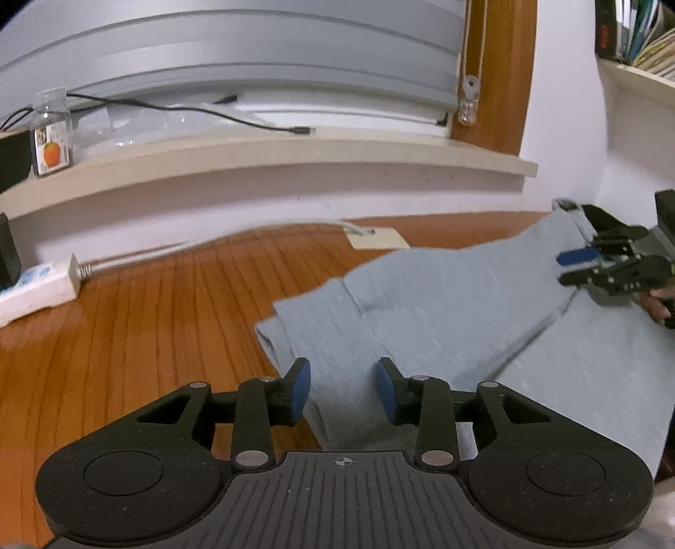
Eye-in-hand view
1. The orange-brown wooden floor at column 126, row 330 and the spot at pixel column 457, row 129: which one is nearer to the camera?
The orange-brown wooden floor at column 126, row 330.
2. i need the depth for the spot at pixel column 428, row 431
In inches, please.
2.7 inches.
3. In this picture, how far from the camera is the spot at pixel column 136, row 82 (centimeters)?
24.8 centimeters.
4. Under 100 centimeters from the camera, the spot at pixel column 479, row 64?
Yep.
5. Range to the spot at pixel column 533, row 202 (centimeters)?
58.6 centimeters.
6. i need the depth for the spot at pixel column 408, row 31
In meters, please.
0.355 meters.
